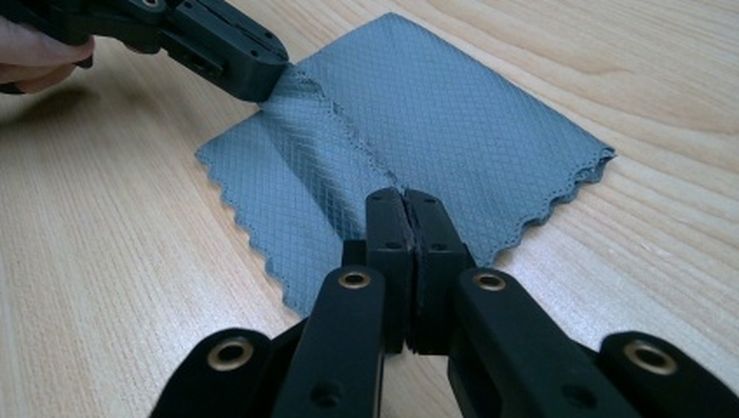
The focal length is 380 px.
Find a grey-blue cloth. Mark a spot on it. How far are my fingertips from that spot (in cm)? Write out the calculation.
Where the fingertips would meet: at (398, 230), depth ≈ 11.2 cm
Grey-blue cloth: at (389, 114), depth ≈ 16.5 cm
Ahead = object depth − fingertip depth = 16.5 − 11.2 = 5.3 cm
Right of the fingertips ≈ 0.0 cm
Down from the fingertips ≈ -4.8 cm
Total distance = √(ahead² + right² + down²) = √(5.3² + 0.0² + (-4.8)²) = 7.2 cm
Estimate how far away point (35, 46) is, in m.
0.130
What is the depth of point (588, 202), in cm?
13.2
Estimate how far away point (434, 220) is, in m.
0.088
